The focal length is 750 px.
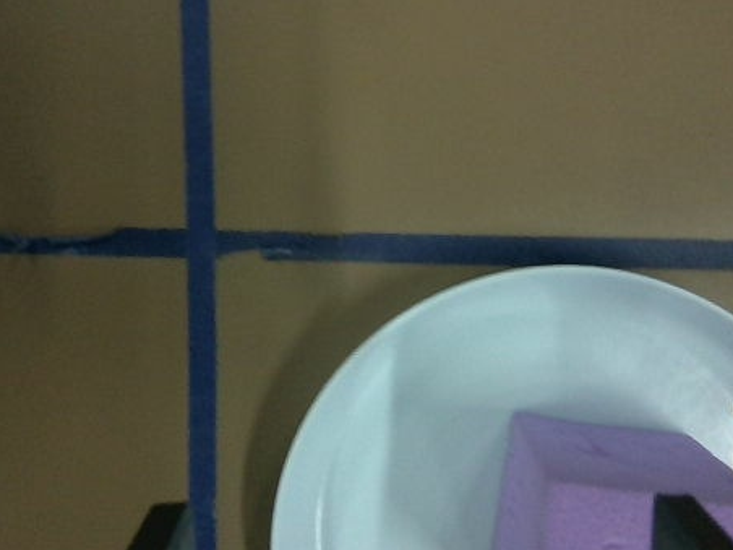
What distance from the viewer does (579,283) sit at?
242 mm

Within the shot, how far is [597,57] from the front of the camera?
245mm

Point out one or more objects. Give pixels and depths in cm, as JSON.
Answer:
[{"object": "pale blue plate", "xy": [390, 505], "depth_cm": 25.6}, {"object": "purple block", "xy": [602, 521], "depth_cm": 20.3}]

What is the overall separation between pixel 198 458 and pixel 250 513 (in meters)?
0.03

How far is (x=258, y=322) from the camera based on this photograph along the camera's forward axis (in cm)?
25.8

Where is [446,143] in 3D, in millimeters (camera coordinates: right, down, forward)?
(27, -44, 250)

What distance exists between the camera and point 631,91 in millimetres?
246

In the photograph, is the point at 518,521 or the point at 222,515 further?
the point at 222,515

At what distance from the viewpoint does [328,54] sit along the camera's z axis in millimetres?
249

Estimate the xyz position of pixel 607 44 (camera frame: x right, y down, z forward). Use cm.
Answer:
(8.0, -7.6, 24.5)

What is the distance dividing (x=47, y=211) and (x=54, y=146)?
0.02 metres

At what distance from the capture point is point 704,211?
0.814ft

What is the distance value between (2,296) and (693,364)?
0.772 ft

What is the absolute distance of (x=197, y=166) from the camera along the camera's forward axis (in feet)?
0.83

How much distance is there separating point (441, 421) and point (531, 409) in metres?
0.03

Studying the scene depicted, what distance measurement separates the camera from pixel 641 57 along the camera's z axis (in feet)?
0.80
